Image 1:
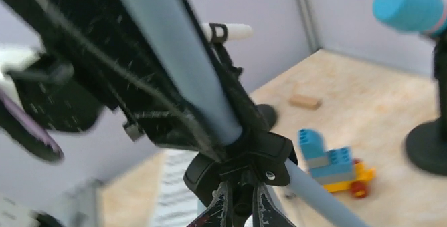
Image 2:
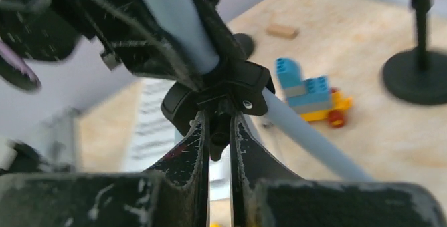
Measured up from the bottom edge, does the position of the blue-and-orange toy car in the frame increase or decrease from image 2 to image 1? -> Decrease.
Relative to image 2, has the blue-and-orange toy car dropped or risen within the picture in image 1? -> Dropped.
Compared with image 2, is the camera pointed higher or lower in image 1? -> Higher.
